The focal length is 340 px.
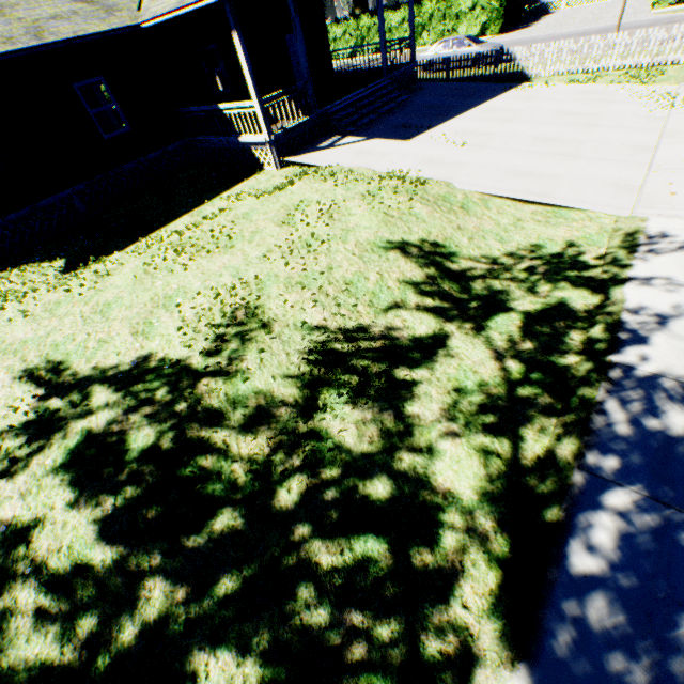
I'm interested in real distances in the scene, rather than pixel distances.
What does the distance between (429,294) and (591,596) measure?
4.56 metres

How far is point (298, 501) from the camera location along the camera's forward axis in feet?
13.8

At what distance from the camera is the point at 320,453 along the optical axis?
4.60 metres

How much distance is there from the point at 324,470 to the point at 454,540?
5.54ft

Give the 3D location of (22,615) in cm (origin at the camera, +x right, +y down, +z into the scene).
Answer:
(-334, 286, 358)

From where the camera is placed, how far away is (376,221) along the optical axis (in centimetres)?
759

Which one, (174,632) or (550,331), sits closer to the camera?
(174,632)

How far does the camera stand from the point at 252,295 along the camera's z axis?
256 inches

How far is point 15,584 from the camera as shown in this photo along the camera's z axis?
3744mm

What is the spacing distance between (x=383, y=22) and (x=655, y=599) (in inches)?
735

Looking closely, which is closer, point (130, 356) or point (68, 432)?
point (68, 432)

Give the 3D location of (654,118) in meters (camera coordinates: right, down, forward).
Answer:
(9.53, -6.83, 10.43)

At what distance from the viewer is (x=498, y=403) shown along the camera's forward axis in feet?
15.5

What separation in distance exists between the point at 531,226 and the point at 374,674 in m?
8.18

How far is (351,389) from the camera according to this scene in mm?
5121

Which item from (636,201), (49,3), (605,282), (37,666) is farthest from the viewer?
(49,3)

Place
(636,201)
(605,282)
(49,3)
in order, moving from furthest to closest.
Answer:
(49,3), (636,201), (605,282)

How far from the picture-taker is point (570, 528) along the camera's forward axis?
11.4 feet

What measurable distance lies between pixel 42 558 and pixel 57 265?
8.61m

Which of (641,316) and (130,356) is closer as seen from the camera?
(641,316)

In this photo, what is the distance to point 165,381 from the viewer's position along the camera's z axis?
5.45 m

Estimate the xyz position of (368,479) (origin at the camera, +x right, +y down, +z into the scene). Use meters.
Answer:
(0.33, 1.72, 4.27)

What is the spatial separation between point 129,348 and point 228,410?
2.63m
